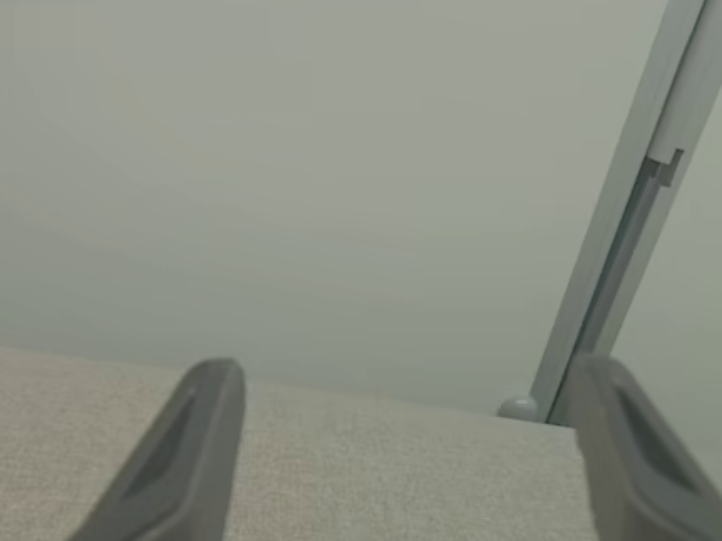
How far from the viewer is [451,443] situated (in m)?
0.426

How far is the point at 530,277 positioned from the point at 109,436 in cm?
45.5

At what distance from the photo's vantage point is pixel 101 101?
25.20 inches

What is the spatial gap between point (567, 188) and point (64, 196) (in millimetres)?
409

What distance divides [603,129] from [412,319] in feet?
0.756

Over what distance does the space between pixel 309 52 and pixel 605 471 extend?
59.1 centimetres

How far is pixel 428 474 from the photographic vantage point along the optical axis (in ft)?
1.262

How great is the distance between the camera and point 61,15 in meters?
0.616

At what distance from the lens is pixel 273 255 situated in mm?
698

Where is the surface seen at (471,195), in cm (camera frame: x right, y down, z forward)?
(9.5, -6.3, 69.8)

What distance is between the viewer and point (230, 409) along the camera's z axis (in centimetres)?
9.8

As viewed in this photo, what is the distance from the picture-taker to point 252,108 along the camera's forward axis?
65.3 centimetres

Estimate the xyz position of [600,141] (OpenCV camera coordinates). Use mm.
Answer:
(204, -108, 694)

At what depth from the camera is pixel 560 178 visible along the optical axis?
70.2 centimetres

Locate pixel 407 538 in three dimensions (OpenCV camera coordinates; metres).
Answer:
(0.020, 0.109, 0.329)

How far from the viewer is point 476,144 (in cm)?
68.3

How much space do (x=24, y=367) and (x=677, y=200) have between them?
0.558m

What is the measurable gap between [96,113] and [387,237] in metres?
0.246
